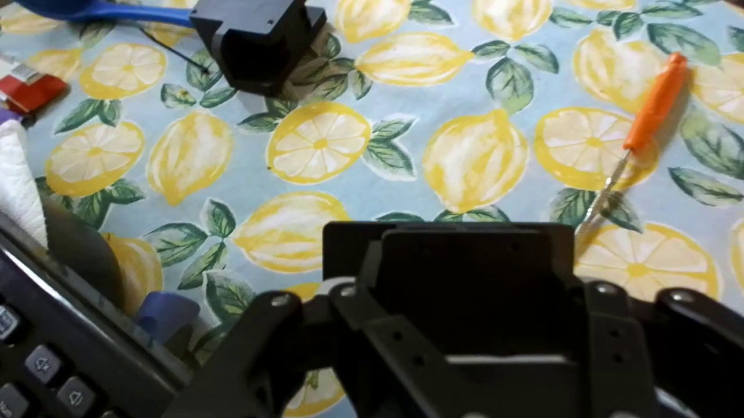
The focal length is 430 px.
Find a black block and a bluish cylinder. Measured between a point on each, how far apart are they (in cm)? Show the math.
Black block: pixel (260, 39), depth ≈ 33.2 cm
Bluish cylinder: pixel (165, 313), depth ≈ 24.2 cm
Difference in the image plane ≈ 19.5 cm
Depth difference = 33.2 − 24.2 = 9.0 cm
Distance = √(difference in the image plane² + depth difference²) = √(19.5² + 9.0²) = 21.5 cm
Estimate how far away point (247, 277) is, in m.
0.28
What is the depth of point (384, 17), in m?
0.39
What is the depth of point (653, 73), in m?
0.32
